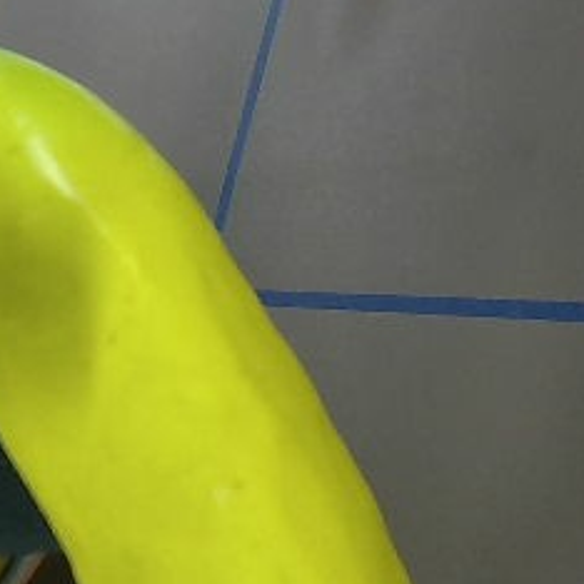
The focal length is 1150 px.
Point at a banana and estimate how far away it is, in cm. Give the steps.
Location: (175, 447)
Edge pixels: (64, 547), (331, 424)
Size in pixels = √((331 − 64)² + (547 − 424)²) = 294 px
Actual size ≈ 3.8 cm
Depth = focal length × actual size ÷ size in pixels = 1150 × 3.8 ÷ 294 = 14.9 cm
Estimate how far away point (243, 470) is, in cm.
13.8
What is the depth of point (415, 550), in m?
0.587
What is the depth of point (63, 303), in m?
0.146
